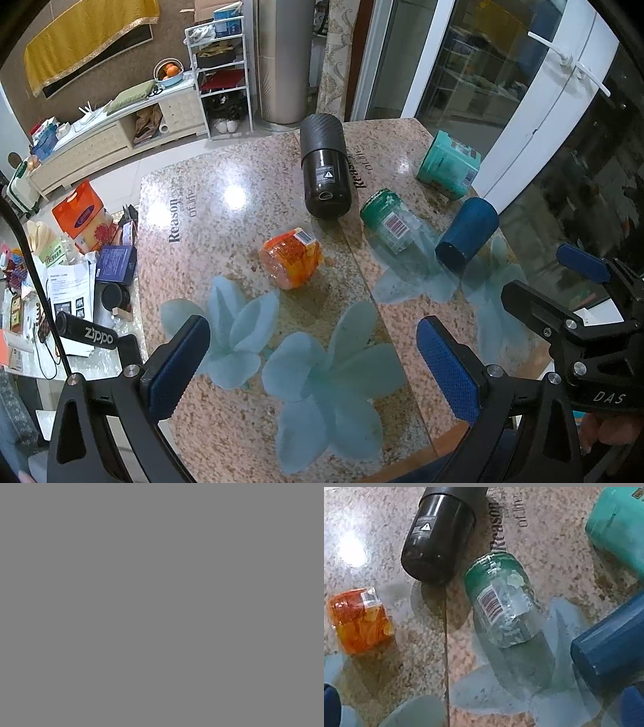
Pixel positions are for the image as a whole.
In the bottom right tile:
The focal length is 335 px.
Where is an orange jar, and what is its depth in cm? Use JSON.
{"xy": [361, 621], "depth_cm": 31.3}
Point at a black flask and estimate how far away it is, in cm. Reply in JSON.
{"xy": [444, 514], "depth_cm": 36.1}
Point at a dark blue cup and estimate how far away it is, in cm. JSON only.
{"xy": [633, 635], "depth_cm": 27.6}
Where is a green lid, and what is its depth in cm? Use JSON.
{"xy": [494, 565], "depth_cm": 32.4}
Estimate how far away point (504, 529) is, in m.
0.436
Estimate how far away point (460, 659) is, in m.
0.343
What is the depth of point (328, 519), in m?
0.480
